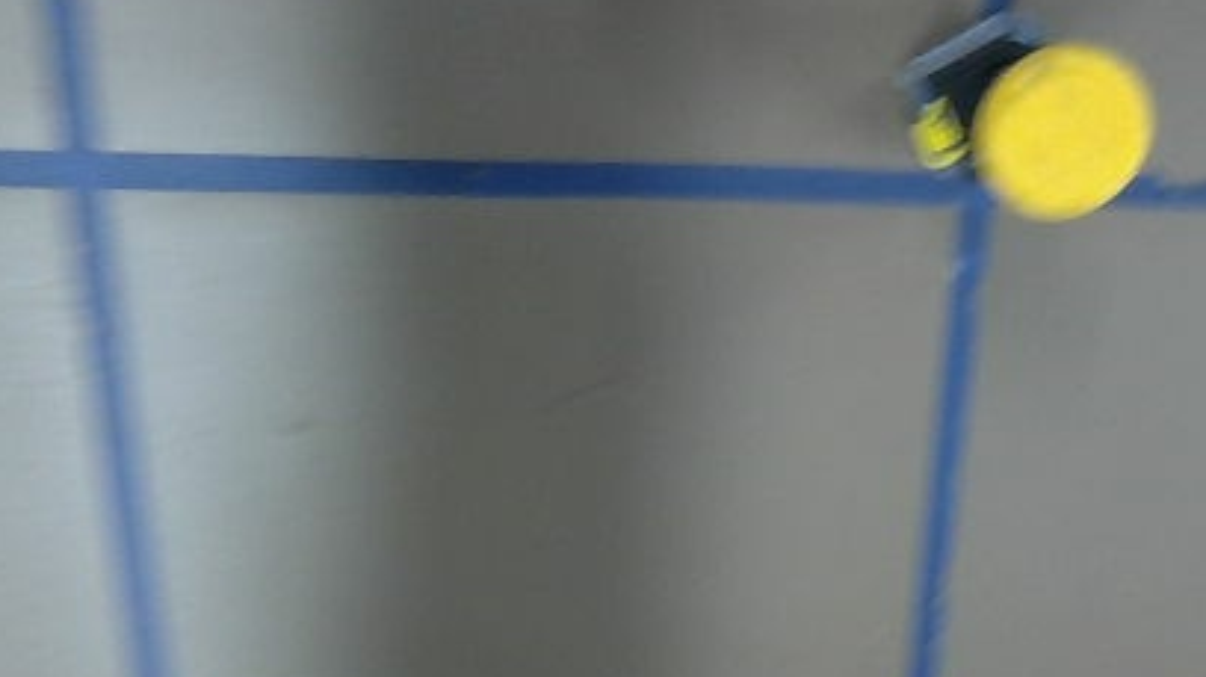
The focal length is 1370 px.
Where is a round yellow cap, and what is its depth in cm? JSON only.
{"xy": [1068, 119], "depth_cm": 31.5}
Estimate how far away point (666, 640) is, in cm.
40.9
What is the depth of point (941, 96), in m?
0.348
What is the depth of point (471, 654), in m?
0.405
